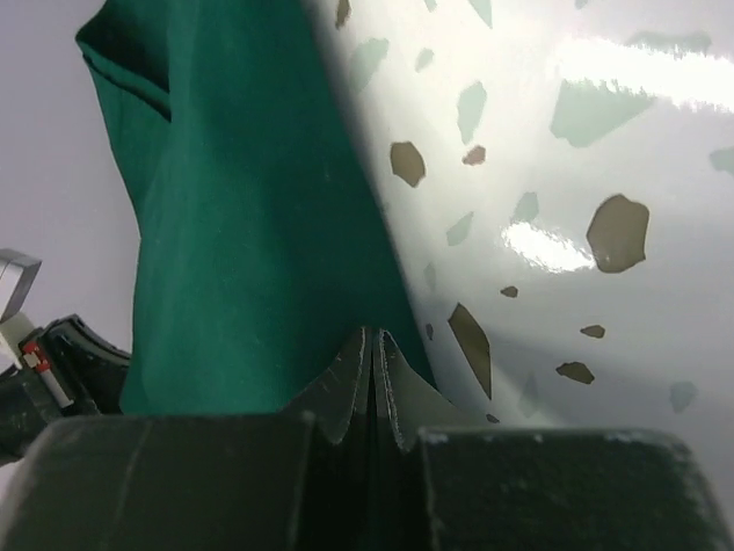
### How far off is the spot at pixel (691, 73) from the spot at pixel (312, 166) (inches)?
About 4.5 in

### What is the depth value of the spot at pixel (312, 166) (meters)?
About 0.168 m

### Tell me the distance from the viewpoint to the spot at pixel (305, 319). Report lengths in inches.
About 6.0 in

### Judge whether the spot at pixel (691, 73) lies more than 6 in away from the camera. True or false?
False

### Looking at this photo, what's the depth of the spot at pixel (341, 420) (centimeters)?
About 7.5 cm

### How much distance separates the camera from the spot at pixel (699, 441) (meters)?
About 0.102 m

